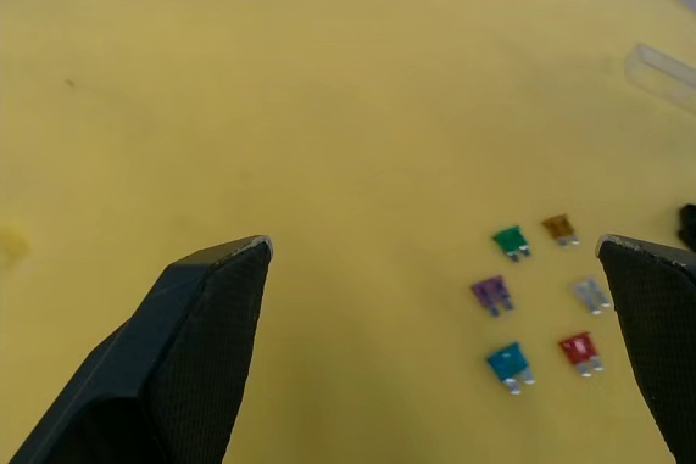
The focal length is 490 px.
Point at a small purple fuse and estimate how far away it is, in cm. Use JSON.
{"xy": [491, 294], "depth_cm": 23.6}
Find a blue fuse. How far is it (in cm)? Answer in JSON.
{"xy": [507, 362], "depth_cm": 21.2}
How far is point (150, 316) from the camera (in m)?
0.065
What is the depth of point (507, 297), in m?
0.237
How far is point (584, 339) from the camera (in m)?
0.232
